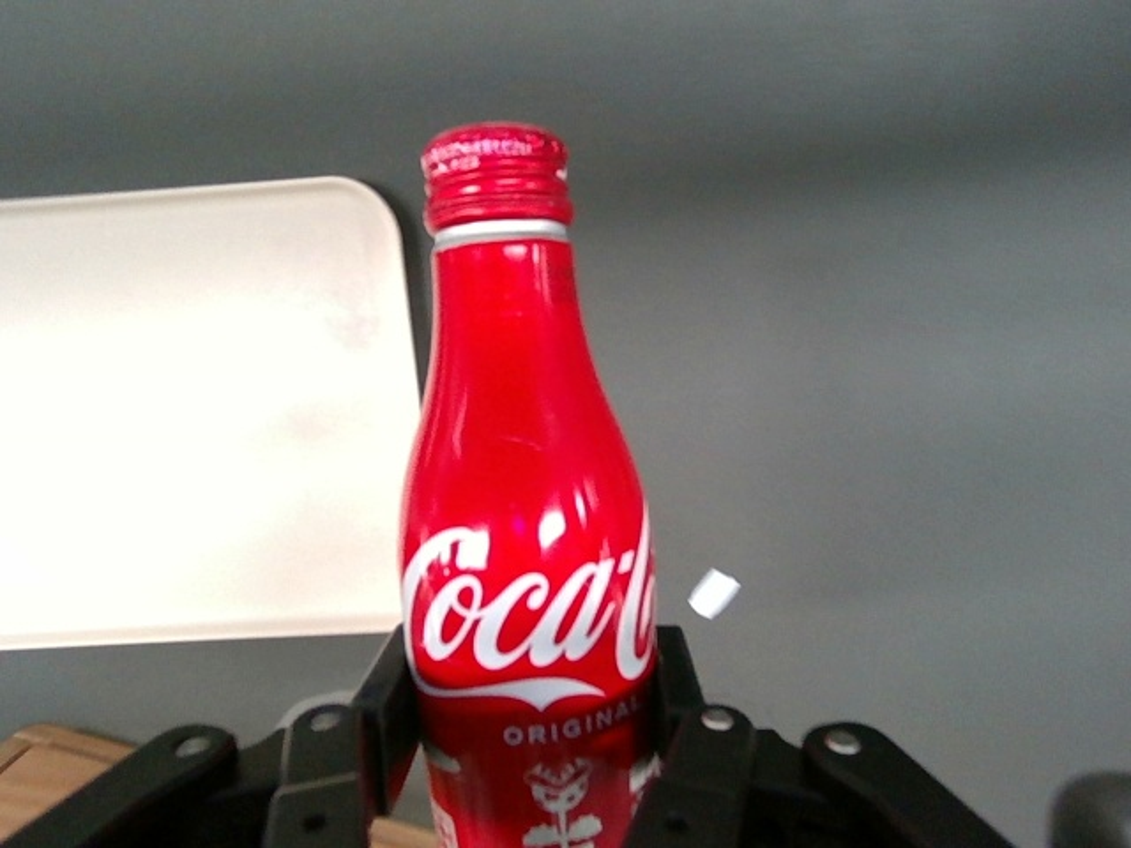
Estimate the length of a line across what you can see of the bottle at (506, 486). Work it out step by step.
Real size: about 4.2 cm
Edges: (404, 489), (639, 483)
Apparent size = sqrt((639 - 404)^2 + (489 - 483)^2) = 235 px
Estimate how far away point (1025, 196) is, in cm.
37.1
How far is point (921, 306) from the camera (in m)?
0.384
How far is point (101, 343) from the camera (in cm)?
39.4
